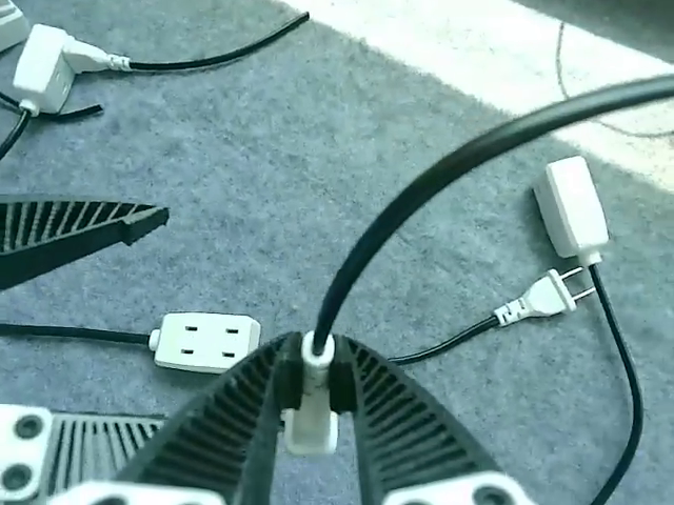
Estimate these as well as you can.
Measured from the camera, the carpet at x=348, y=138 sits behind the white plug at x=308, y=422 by 16.8 centimetres.
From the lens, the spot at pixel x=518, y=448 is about 23.5 centimetres away.
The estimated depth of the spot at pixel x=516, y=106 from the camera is 29.5 centimetres.
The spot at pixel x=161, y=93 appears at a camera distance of 31.2 centimetres.
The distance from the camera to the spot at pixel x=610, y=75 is 29.9 centimetres.
